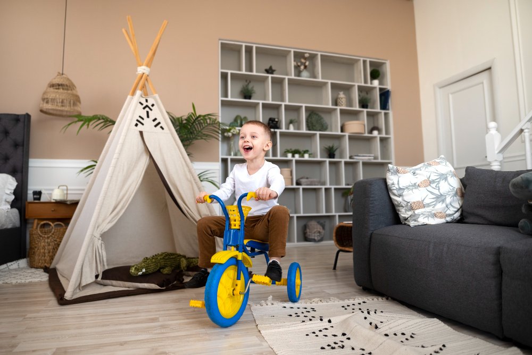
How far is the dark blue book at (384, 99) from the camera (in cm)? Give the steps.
Edge pixels: (385, 89), (385, 110)
Actual span ≈ 27.9 cm
Span in the image = 110 − 89 = 21 px
Focal length ≈ 350 px
Depth = focal length × actual span ÷ span in the image = 350 × 27.9 ÷ 21 = 465.0 cm
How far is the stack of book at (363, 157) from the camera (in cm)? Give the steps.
Edge pixels: (349, 157), (374, 157)
Actual span ≈ 33.1 cm
Span in the image = 374 − 349 = 25 px
Depth = focal length × actual span ÷ span in the image = 350 × 33.1 ÷ 25 = 463.4 cm
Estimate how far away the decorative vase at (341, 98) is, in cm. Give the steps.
Edge pixels: (341, 91), (341, 107)
Actual span ≈ 20.3 cm
Span in the image = 107 − 91 = 16 px
Depth = focal length × actual span ÷ span in the image = 350 × 20.3 ÷ 16 = 444.1 cm
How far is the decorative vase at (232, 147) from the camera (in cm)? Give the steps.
Edge pixels: (232, 136), (232, 156)
Actual span ≈ 22.5 cm
Span in the image = 156 − 136 = 20 px
Depth = focal length × actual span ÷ span in the image = 350 × 22.5 ÷ 20 = 393.8 cm
